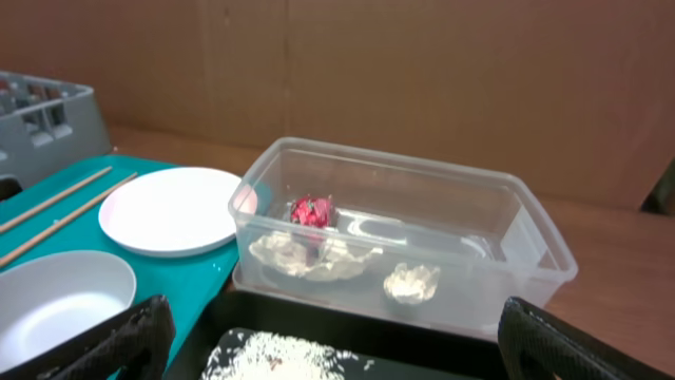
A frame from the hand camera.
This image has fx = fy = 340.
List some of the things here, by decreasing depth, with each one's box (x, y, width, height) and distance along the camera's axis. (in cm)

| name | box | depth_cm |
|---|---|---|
| gray plastic crate | [0, 71, 112, 118] | 48.1 |
| clear plastic container | [230, 138, 348, 202] | 45.6 |
| white plate | [99, 168, 141, 90] | 45.0 |
| red foil wrapped candy | [290, 195, 46, 33] | 44.7 |
| teal placemat | [0, 155, 238, 208] | 35.7 |
| crumpled white paper | [249, 231, 134, 51] | 31.7 |
| crumpled white paper | [384, 263, 57, 42] | 31.4 |
| white plate | [0, 251, 136, 122] | 30.6 |
| black tray | [166, 291, 341, 89] | 29.9 |

